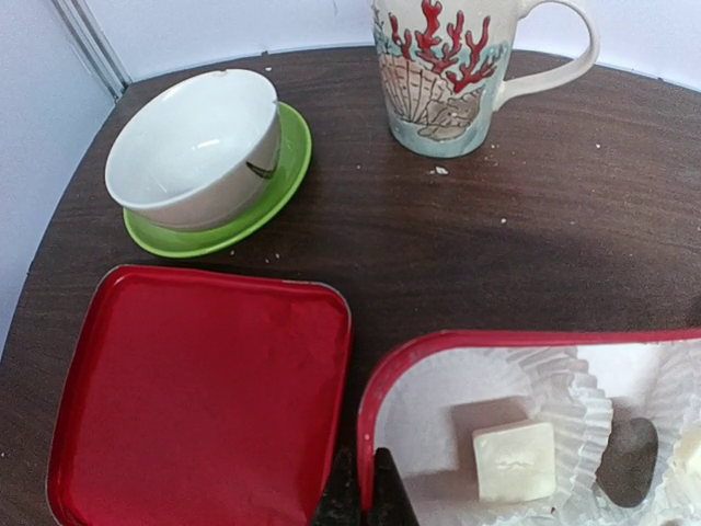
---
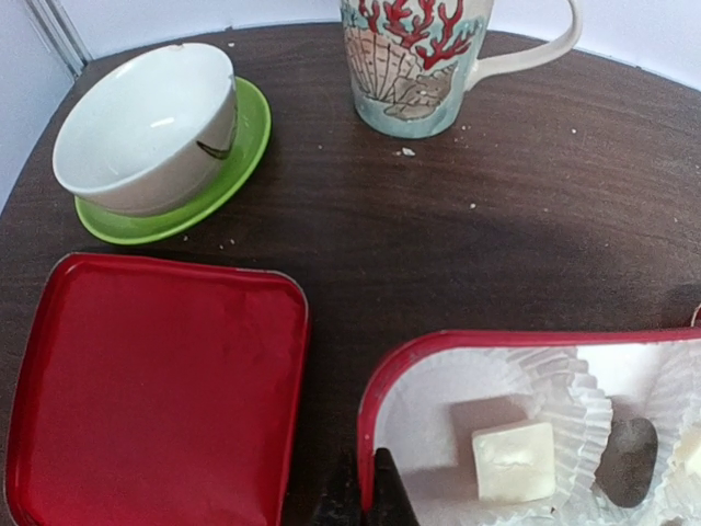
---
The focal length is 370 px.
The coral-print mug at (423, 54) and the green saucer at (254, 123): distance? roughly 4.6 in
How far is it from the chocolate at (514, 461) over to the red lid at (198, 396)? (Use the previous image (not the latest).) roughly 6.5 in
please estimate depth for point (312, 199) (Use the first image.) roughly 9.5 in
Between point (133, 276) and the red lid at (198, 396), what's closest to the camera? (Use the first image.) the red lid at (198, 396)
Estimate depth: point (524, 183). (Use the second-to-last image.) roughly 9.0 in
